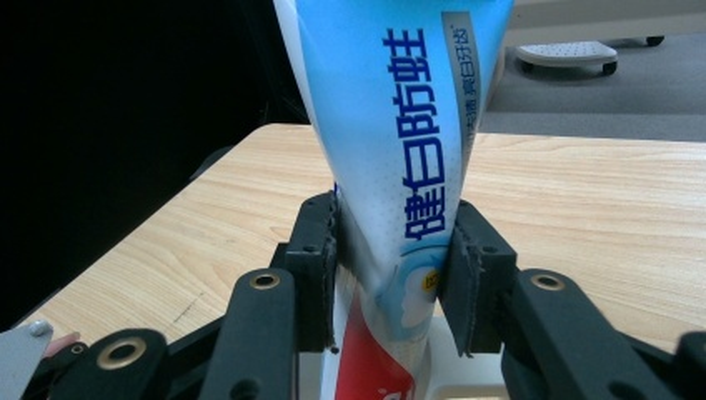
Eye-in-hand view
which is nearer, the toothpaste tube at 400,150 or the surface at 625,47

toothpaste tube at 400,150

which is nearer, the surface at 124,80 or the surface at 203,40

surface at 124,80

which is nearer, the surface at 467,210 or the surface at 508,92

surface at 467,210

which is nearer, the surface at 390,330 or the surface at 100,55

surface at 390,330

